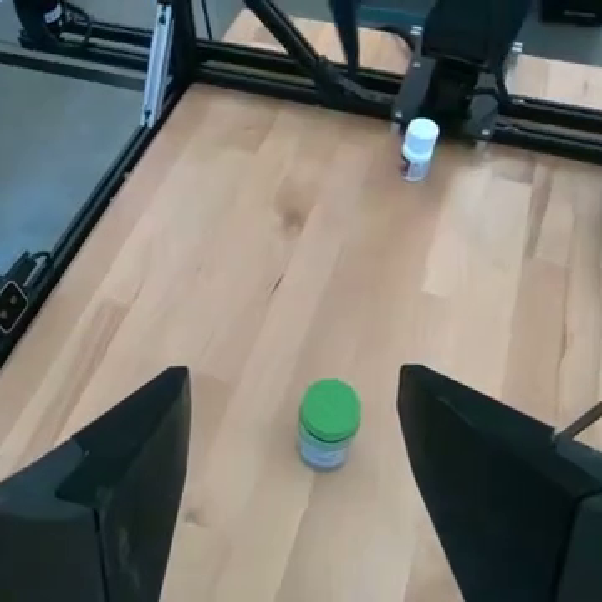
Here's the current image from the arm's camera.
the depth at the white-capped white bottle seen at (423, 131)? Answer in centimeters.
60.3cm

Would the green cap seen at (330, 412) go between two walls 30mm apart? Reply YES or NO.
NO

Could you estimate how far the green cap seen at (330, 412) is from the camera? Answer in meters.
0.409m

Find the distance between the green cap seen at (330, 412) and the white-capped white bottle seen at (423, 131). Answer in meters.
0.359m

